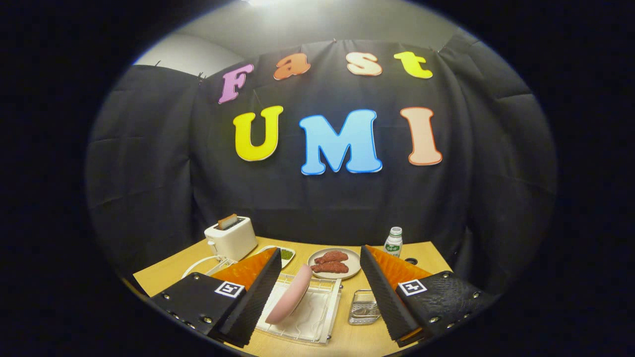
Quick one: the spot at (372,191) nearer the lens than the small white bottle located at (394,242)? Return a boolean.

False

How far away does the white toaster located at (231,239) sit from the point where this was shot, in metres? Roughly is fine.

0.52 metres from the camera.

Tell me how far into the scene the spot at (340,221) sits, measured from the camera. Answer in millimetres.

Its depth is about 704 millimetres.

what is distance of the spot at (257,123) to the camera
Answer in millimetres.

748 millimetres from the camera.

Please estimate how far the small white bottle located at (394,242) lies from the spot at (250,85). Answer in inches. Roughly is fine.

That's roughly 45 inches.

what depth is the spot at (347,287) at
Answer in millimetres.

The camera is 391 millimetres from the spot at (347,287).

